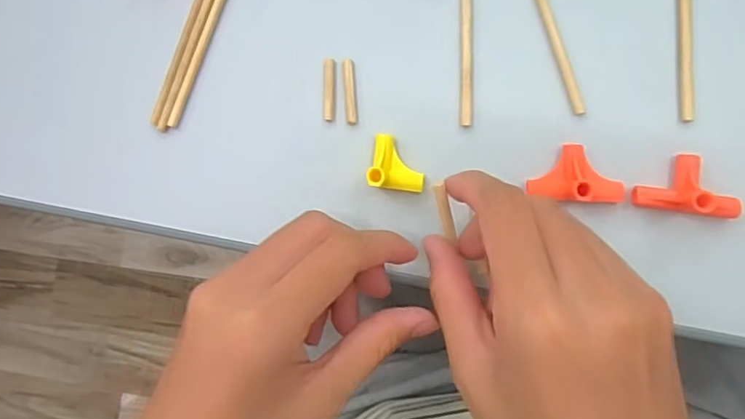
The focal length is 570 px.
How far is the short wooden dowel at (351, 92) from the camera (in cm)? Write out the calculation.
Opposite edges: (348, 58), (352, 125)
Actual span: about 3.4 cm
Span in pixels = sqrt((352 - 348)^2 + (125 - 58)^2) = 67 px
Distance from the camera = focal length * actual span / span in pixels = 570 * 3.4 / 67 = 28.9 cm
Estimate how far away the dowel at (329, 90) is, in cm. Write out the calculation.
Opposite edges: (330, 58), (328, 122)
Actual span: about 3.3 cm
Span in pixels = sqrt((330 - 328)^2 + (122 - 58)^2) = 64 px
Distance from the camera = focal length * actual span / span in pixels = 570 * 3.3 / 64 = 29.4 cm
